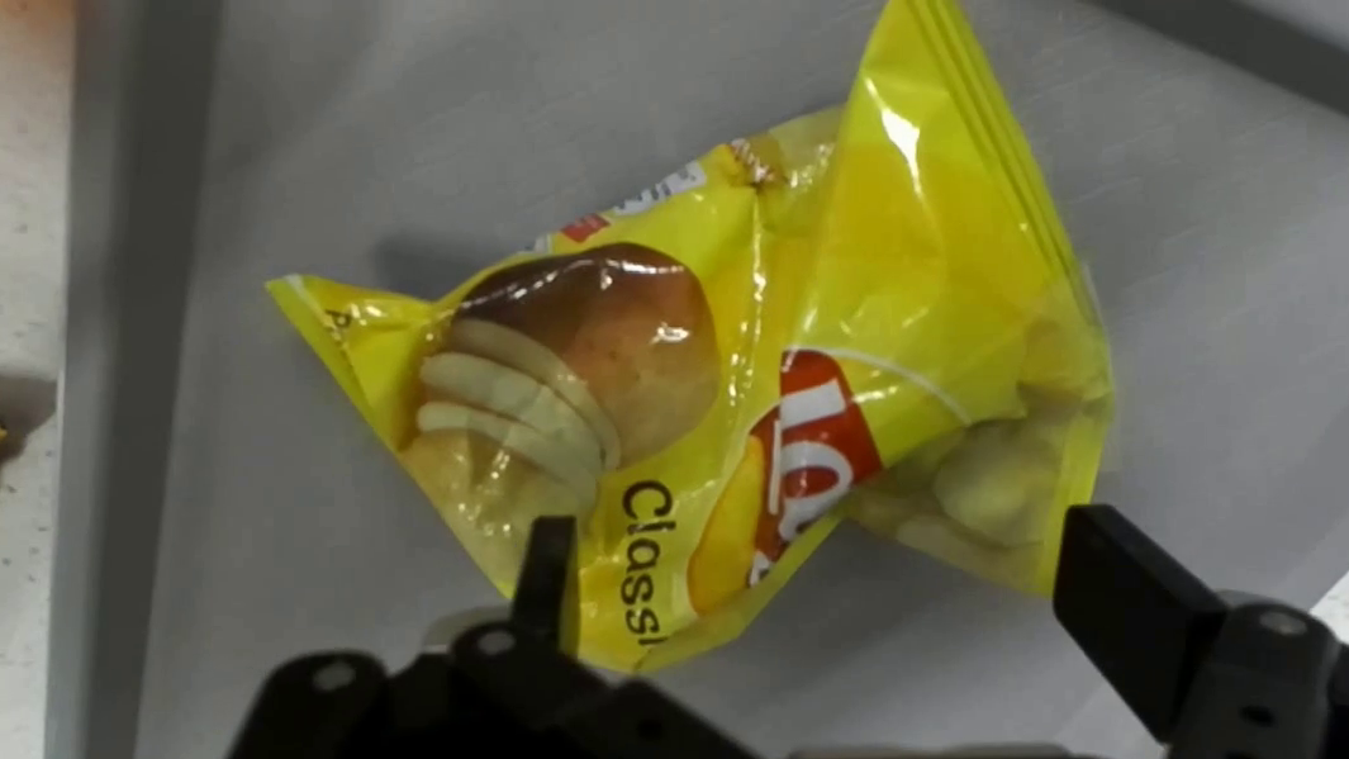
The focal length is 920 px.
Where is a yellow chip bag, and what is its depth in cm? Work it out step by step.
Location: (787, 350)
Edges: (452, 527), (1068, 247)
Span in the image = √((1068 - 452)² + (527 - 247)²) = 677 px
True span ≈ 12.1 cm
Distance from the camera = focal length · true span / span in the image = 920 · 12.1 / 677 = 16.4 cm
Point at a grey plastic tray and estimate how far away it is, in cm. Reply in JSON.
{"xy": [354, 137], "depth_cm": 19.4}
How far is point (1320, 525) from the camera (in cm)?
22.8
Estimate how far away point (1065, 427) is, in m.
0.164
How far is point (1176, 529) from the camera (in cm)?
24.3
